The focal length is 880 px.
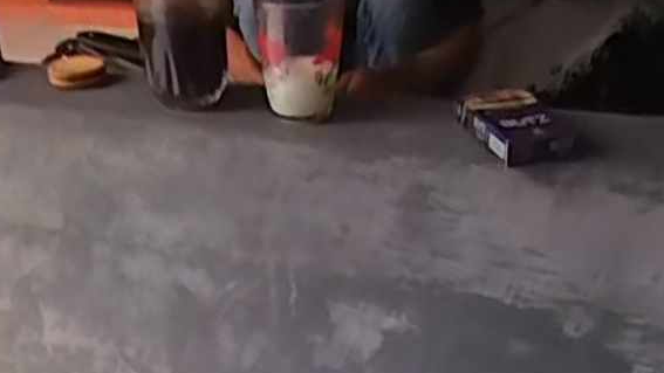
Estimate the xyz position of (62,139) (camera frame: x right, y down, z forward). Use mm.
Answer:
(-217, -38, 718)

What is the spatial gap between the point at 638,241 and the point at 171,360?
0.412 m

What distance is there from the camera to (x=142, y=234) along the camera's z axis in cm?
72.8

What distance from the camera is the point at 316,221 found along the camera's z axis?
66.6cm

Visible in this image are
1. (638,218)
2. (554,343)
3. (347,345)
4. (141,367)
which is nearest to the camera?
(638,218)

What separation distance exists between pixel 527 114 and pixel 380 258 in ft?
0.503

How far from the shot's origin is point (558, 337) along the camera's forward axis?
63.2 centimetres

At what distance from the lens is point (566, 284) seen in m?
0.611

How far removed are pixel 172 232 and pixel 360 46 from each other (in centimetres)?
93.2

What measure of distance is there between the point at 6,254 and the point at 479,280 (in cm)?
42.3

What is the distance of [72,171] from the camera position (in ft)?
2.363

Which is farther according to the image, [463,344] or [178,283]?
[178,283]

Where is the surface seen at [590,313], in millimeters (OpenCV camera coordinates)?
(182, 90, 614)

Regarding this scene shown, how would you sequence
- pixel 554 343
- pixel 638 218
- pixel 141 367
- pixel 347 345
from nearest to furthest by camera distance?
pixel 638 218 → pixel 554 343 → pixel 347 345 → pixel 141 367

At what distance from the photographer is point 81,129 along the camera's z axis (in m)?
0.710

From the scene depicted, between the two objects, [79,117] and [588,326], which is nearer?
[588,326]

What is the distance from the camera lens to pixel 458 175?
605mm

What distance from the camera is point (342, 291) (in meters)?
0.683

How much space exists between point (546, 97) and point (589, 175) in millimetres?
1307

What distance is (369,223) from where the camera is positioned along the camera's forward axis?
64.7 centimetres

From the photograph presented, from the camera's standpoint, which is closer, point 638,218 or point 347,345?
point 638,218

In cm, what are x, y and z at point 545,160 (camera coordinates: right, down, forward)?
(14.1, -1.7, 57.7)

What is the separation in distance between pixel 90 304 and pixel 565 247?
16.39 inches
